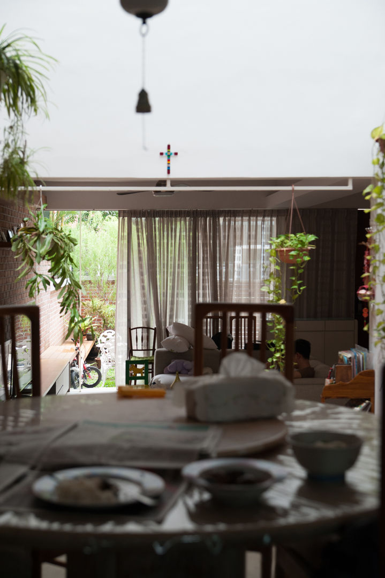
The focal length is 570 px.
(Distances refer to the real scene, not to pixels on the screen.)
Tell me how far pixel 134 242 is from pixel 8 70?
5359 millimetres

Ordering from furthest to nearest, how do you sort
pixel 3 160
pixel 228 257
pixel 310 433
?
pixel 228 257 > pixel 3 160 > pixel 310 433

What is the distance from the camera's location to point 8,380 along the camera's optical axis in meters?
4.27

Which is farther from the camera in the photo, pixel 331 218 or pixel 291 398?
pixel 331 218

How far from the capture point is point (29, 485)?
1161mm

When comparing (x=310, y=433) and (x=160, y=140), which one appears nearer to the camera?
(x=310, y=433)

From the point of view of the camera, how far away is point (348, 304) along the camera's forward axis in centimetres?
795

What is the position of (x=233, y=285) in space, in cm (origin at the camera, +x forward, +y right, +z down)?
(788, 57, -5)

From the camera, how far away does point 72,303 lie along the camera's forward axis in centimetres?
541

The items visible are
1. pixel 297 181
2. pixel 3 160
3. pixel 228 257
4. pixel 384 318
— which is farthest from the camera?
pixel 228 257

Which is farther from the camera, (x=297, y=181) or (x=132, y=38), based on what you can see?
(x=297, y=181)

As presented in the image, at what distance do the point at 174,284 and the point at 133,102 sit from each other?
14.0 ft

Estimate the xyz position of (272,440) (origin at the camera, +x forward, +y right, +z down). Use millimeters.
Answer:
(1349, 188, 357)

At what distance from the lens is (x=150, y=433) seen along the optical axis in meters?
1.39

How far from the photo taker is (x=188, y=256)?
780 cm

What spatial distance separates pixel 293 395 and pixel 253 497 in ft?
1.70

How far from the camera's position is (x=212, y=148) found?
3.71 metres

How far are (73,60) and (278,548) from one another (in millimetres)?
3109

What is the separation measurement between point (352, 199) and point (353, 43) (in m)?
3.80

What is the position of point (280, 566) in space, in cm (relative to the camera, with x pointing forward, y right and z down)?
(177, 27, 86)

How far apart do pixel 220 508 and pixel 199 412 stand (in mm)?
455

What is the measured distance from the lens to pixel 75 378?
7582 millimetres

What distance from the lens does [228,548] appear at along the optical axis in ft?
4.75
